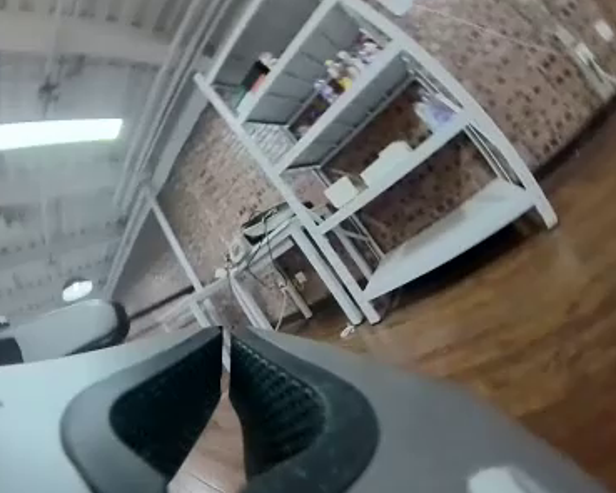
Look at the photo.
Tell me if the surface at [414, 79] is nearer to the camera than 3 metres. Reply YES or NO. YES.
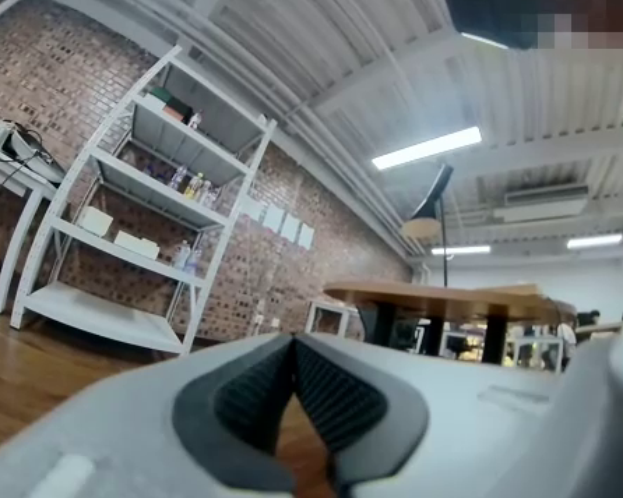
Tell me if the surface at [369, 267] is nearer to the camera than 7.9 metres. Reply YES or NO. YES.
